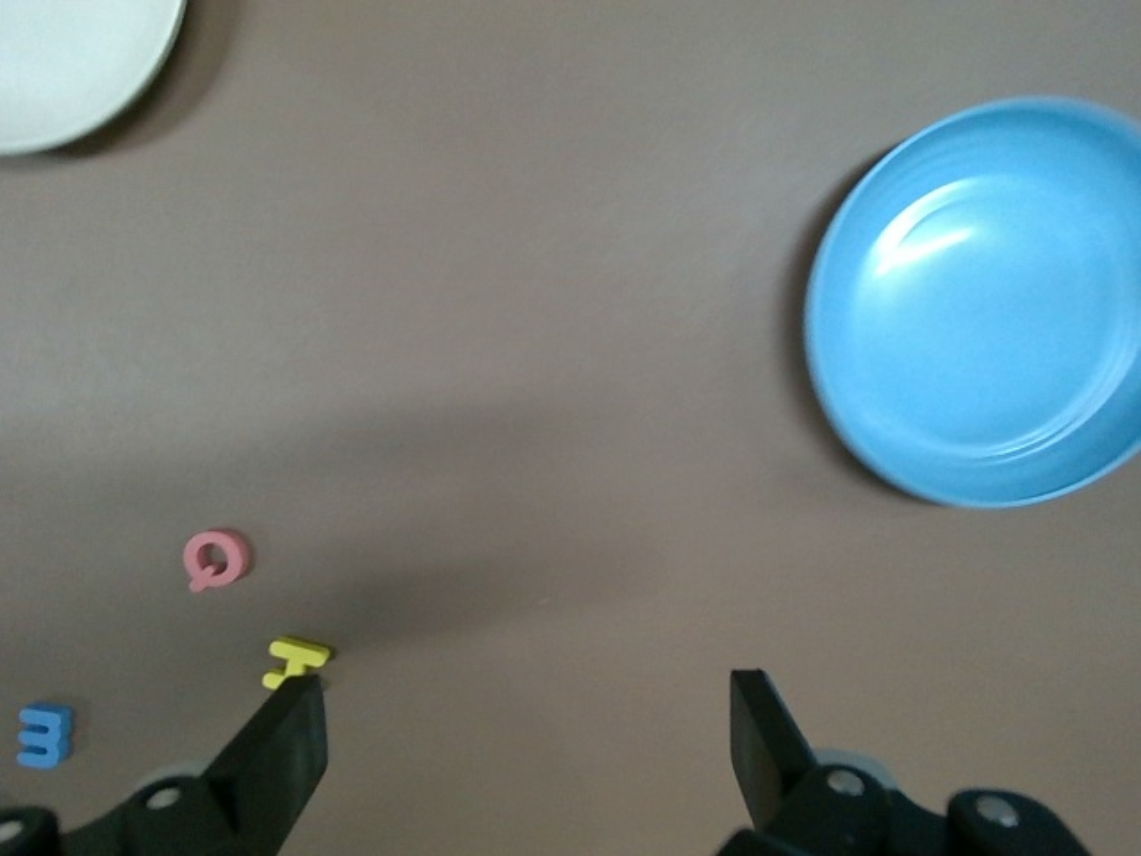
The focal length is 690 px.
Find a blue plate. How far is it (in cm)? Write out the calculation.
Location: (972, 312)
Opposite edges: (973, 109), (973, 505)
Span in pixels = 505 - 109 = 396 px
Actual span: about 19.4 cm
Distance from the camera = focal length * actual span / span in pixels = 690 * 19.4 / 396 = 33.8 cm
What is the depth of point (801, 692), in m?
0.398
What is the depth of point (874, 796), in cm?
10.1
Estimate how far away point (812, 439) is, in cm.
37.4
